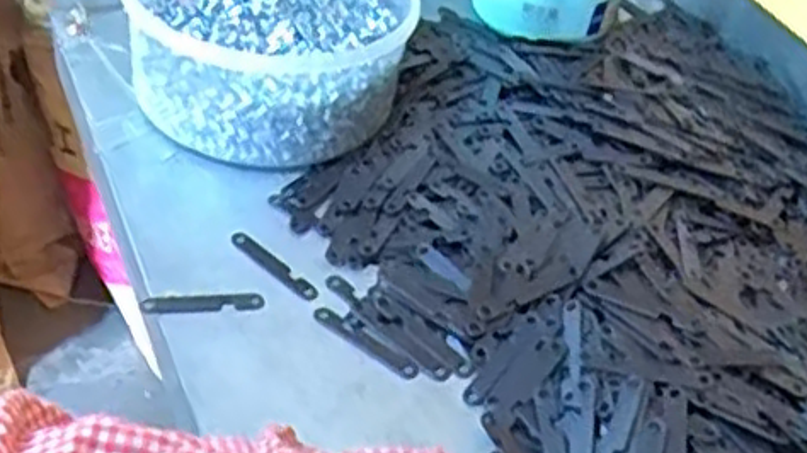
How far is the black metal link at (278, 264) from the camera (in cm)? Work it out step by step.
Edges: (232, 234), (315, 298)
Real span ≈ 4.8 cm
Span in the image = √((315 − 232)² + (298 − 234)²) = 105 px
Focal length ≈ 1000 px
Depth = focal length × real span / span in the image = 1000 × 4.8 / 105 = 45.7 cm
